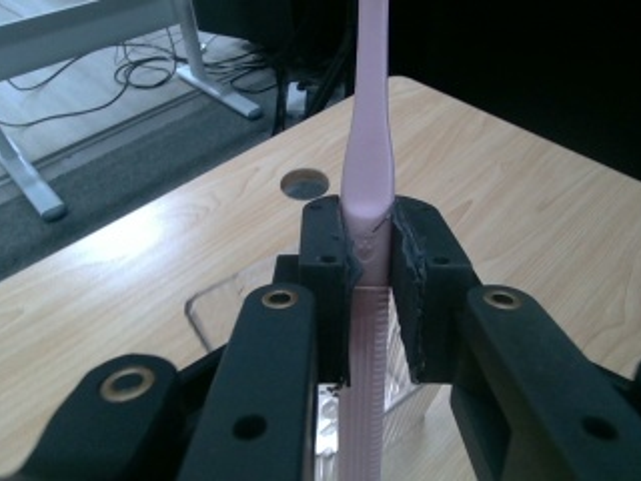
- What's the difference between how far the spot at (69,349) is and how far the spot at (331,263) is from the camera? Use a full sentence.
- The front-to-back separation from the spot at (331,263) back to the spot at (69,349) is 23.7 cm.
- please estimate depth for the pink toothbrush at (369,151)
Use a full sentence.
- The distance from the camera to the pink toothbrush at (369,151) is 9.6 cm.
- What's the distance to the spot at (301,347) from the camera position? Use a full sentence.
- The spot at (301,347) appears at a camera distance of 6.3 cm.
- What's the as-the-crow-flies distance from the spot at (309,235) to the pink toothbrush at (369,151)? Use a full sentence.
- The straight-line distance between the spot at (309,235) and the pink toothbrush at (369,151) is 2.4 cm.
